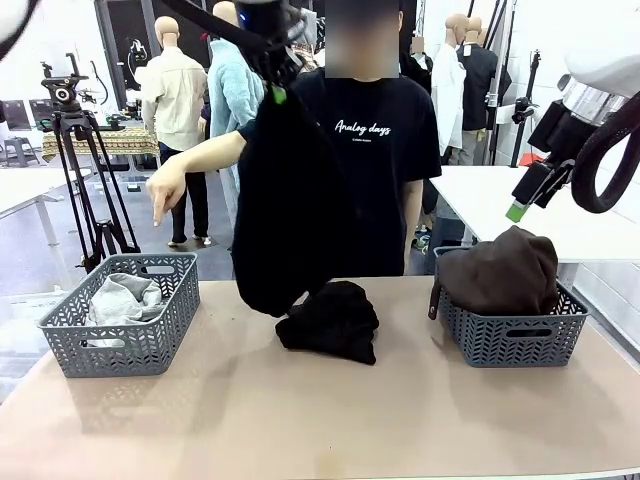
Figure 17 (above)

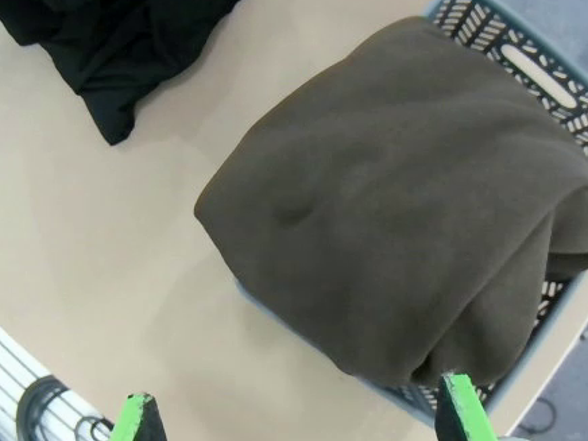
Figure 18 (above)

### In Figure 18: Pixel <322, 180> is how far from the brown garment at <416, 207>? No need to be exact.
5 cm.

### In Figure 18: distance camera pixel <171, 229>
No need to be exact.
47 cm.

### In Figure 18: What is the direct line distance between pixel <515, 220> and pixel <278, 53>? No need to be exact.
33 cm.

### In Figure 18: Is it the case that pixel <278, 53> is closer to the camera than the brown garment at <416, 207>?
No.

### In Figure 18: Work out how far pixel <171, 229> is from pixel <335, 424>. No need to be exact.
25 cm.

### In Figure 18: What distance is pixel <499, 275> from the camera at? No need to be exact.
22 cm.

